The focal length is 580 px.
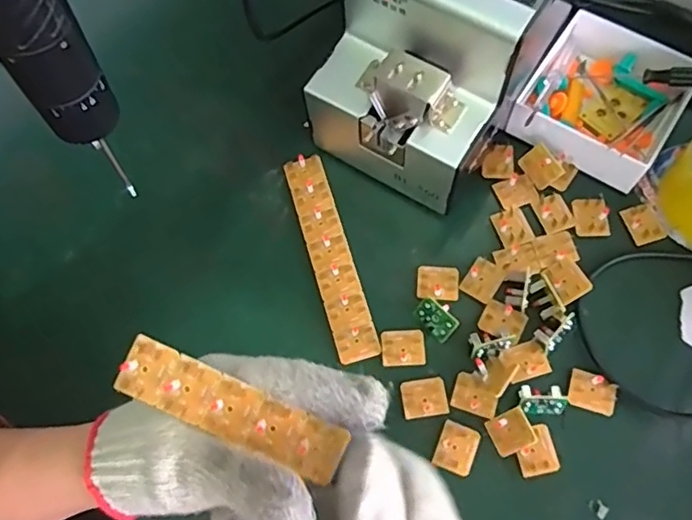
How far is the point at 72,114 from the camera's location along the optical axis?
0.258 metres

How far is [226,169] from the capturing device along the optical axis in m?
0.477

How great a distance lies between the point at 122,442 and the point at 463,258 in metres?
0.262

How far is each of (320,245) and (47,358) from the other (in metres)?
0.227

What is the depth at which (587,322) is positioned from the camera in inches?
16.16

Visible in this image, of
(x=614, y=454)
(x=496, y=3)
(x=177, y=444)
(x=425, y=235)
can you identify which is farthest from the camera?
(x=425, y=235)

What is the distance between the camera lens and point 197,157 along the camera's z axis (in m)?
0.485

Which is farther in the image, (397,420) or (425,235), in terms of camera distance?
(425,235)

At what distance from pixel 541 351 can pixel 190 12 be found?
443 millimetres

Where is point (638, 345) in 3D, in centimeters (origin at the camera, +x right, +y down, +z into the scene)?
(20.4, 5.9, 40.4)

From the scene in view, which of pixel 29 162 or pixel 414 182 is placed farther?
pixel 29 162

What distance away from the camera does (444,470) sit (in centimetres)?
37.2

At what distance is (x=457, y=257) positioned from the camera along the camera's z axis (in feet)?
1.426

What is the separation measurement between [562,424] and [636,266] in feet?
0.437

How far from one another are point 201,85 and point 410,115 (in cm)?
23.0

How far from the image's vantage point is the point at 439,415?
39.0 cm

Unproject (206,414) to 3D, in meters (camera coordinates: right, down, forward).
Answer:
(-0.070, 0.078, 0.292)

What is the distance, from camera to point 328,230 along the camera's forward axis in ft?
1.449

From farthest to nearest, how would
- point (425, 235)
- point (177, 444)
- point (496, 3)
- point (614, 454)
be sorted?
point (425, 235) → point (614, 454) → point (496, 3) → point (177, 444)

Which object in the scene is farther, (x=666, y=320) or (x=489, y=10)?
(x=666, y=320)

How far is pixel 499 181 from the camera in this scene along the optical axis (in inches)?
17.84

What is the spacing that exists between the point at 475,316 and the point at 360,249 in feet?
0.321

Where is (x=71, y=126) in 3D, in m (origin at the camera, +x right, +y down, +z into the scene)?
(-0.126, -0.061, 0.265)
